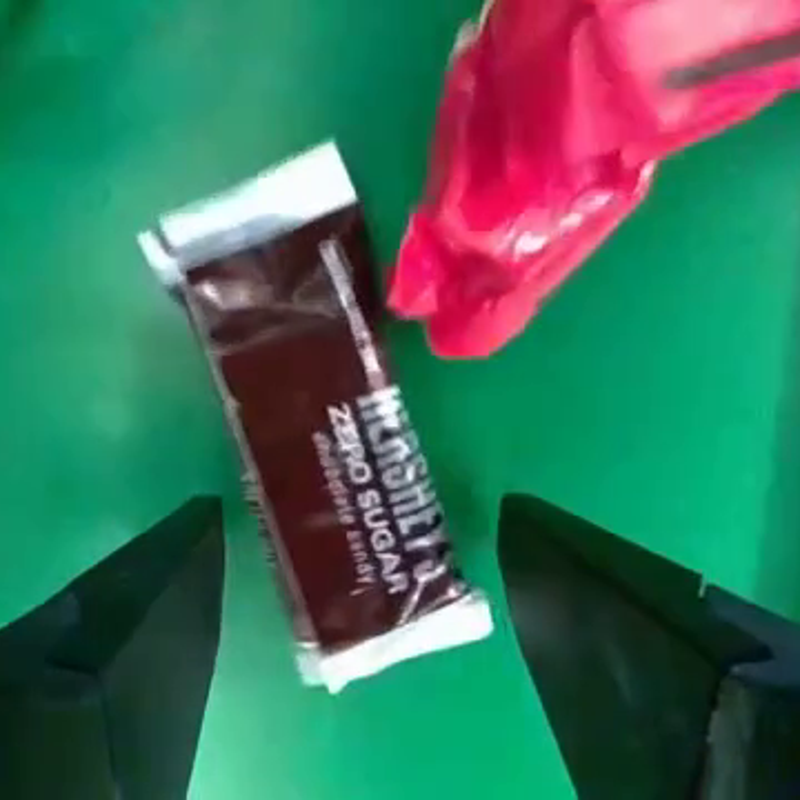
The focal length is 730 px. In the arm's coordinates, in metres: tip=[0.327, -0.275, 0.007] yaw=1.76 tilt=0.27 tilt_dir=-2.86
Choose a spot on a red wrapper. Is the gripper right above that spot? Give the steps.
Red wrapper: pixel (594, 156)
Where the gripper would land: (374, 524)
Offset right in the picture ≈ 0.023 m
Offset up in the picture ≈ 0.050 m
Picture right, in the arm's axes = (cos(yaw), sin(yaw)) = (cos(1.76), sin(1.76)) = (-0.188, 0.982)
Picture up, in the arm's axes = (-sin(yaw), cos(yaw)) = (-0.982, -0.188)
Move = offset right · picture right + offset up · picture up = 0.023 · (-0.188, 0.982) + 0.050 · (-0.982, -0.188) = (-0.053, 0.013) m
Goal = tip + move = (0.327, -0.275) + (-0.053, 0.013) = (0.274, -0.262) m
Distance to move = √((-0.053)² + 0.013²) = 0.055 m
Lined up (within 0.02 m)? 0.055 ≥ 0.02, so no
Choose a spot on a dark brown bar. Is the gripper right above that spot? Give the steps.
Dark brown bar: pixel (327, 478)
Where the gripper would land: (374, 524)
Offset right in the picture ≈ -0.008 m
Offset up in the picture ≈ 0.009 m
Picture right, in the arm's axes = (cos(yaw), sin(yaw)) = (cos(1.76), sin(1.76)) = (-0.188, 0.982)
Picture up, in the arm's axes = (-sin(yaw), cos(yaw)) = (-0.982, -0.188)
Move = offset right · picture right + offset up · picture up = -0.008 · (-0.188, 0.982) + 0.009 · (-0.982, -0.188) = (-0.007, -0.010) m
Goal = tip + move = (0.327, -0.275) + (-0.007, -0.010) = (0.320, -0.285) m
Distance to move = √((-0.007)² + (-0.010)²) = 0.012 m
Lined up (within 0.02 m)? 0.012 < 0.02, so yes
